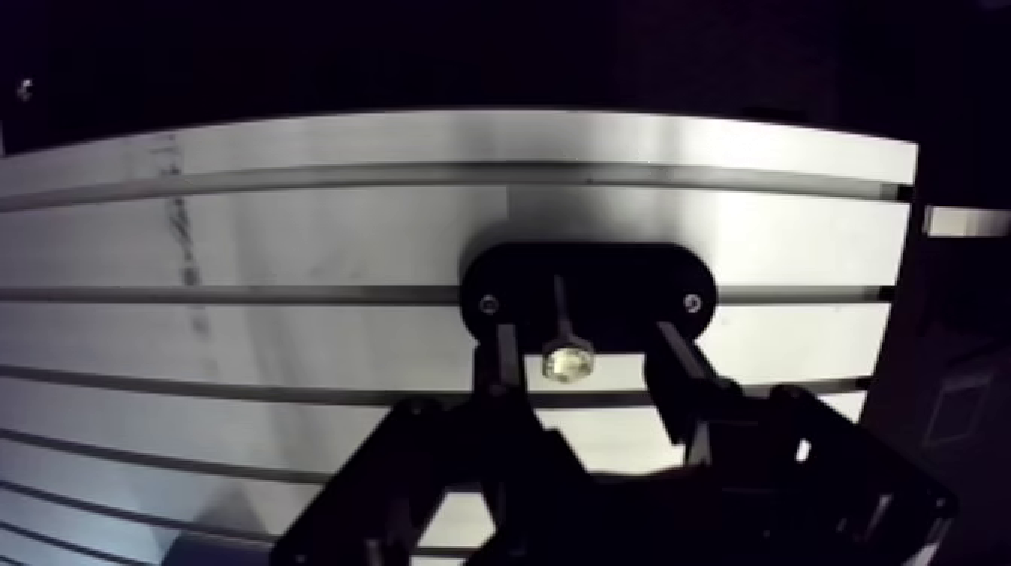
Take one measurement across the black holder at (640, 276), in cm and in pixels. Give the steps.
Actual size ≈ 10.5 cm
Edges: (459, 298), (718, 298)
Apparent size = 718 - 459 = 259 px
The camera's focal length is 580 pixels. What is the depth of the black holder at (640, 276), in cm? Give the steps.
Distance = focal length * actual size / apparent size = 580 * 10.5 / 259 = 23.5 cm
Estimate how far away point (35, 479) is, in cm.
28.9
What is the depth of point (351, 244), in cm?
22.8
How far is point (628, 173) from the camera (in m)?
0.221
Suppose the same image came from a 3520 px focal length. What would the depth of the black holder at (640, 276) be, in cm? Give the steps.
Distance = focal length * actual size / apparent size = 3520 * 10.5 / 259 = 142.7 cm
